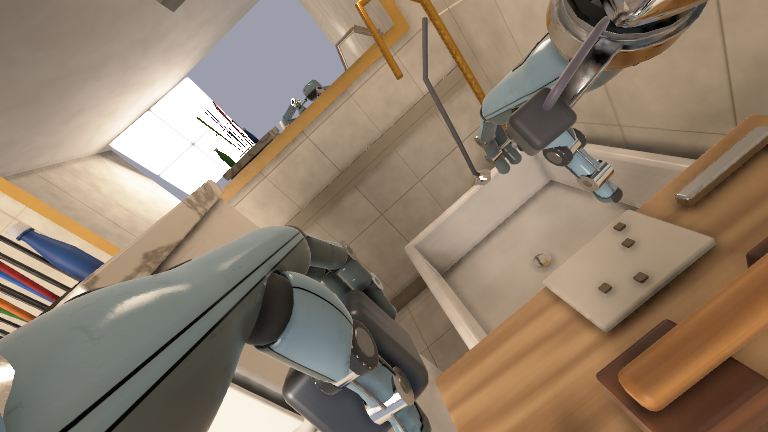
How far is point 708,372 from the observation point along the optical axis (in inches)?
10.24

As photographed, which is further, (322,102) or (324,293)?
(322,102)

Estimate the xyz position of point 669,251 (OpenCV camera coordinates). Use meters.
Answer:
(0.402, 0.050, 0.411)

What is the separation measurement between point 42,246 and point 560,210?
5.302 ft

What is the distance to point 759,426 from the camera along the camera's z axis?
0.900 feet

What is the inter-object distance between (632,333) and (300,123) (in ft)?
4.63

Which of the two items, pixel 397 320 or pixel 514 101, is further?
pixel 397 320

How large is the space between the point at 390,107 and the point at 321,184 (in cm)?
54.7

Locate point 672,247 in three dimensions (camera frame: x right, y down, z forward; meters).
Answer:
(0.407, 0.044, 0.412)

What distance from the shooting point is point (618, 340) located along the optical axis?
39.2cm

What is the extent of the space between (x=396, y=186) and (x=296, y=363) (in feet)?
5.27

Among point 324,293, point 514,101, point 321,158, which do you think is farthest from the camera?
point 321,158

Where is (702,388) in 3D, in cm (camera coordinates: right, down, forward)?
(28.7, 15.5, 26.3)

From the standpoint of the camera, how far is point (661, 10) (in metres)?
0.12

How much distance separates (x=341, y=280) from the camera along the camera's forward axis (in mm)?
219

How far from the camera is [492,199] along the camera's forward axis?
1442 millimetres

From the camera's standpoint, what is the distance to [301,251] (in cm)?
13.3

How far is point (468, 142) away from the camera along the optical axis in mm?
1703

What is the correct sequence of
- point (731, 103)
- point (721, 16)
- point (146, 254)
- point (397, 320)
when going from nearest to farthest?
1. point (146, 254)
2. point (721, 16)
3. point (731, 103)
4. point (397, 320)

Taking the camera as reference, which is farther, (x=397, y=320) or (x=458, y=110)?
(x=397, y=320)

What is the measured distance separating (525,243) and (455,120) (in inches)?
30.18

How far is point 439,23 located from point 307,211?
1.07m

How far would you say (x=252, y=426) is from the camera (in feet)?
1.53
